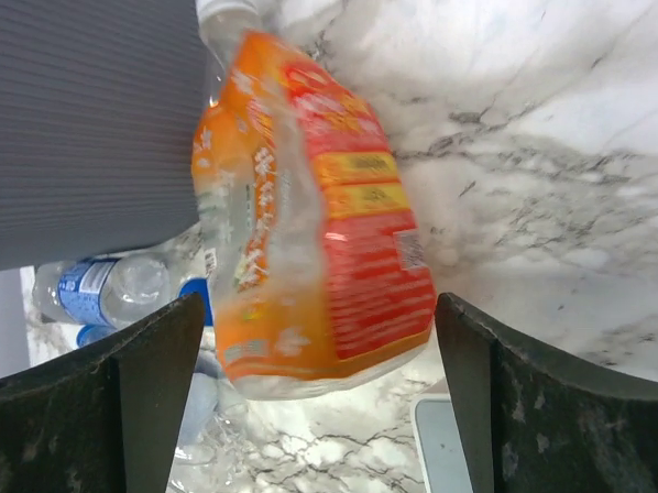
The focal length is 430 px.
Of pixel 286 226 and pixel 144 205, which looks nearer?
pixel 286 226

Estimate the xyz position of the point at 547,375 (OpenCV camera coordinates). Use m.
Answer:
(0.039, 0.023, 0.076)

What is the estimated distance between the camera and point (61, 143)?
21.0 centimetres

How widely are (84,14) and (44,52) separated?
0.026 meters

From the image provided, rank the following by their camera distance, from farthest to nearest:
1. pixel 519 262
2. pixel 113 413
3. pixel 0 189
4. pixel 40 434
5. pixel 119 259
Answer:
1. pixel 119 259
2. pixel 0 189
3. pixel 519 262
4. pixel 113 413
5. pixel 40 434

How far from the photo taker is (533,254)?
0.165 metres

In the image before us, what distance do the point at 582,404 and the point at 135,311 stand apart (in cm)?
30.2

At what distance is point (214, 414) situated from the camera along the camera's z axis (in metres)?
0.318

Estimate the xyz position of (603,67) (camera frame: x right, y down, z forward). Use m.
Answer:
(0.094, -0.062, 0.145)

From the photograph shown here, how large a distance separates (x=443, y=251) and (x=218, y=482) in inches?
10.20

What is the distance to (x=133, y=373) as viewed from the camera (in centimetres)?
10.0

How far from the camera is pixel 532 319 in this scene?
0.167m

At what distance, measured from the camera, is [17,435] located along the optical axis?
0.064m

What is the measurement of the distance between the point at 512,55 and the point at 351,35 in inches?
3.25

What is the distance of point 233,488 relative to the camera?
31.3 cm

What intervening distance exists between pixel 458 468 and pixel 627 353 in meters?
0.083

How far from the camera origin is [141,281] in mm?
296

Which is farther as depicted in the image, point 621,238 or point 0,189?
point 0,189

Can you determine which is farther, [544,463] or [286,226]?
[286,226]

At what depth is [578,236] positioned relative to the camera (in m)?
0.155

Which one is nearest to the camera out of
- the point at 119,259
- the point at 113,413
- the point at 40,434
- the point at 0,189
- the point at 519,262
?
the point at 40,434

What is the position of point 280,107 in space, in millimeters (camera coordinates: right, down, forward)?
(-18, -51, 160)

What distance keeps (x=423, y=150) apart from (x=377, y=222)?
61 millimetres
